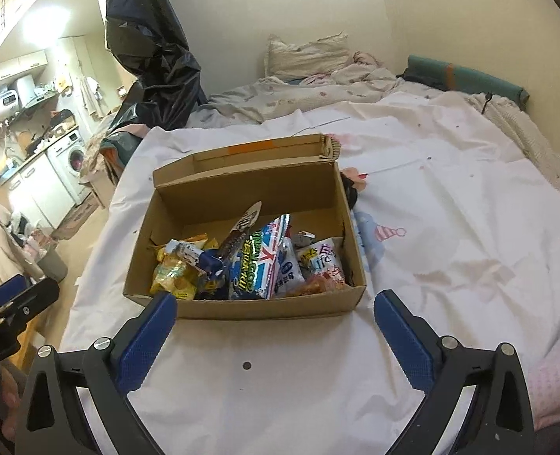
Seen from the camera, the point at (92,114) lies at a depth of two hundred twelve centimetres.
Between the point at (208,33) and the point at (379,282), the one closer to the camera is the point at (379,282).
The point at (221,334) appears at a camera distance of twenty-nine centimetres.
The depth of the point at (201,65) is one hundred thirty-three centimetres.
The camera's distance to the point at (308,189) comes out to thirty-six centimetres.
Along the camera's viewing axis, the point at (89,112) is two hundred six centimetres out.
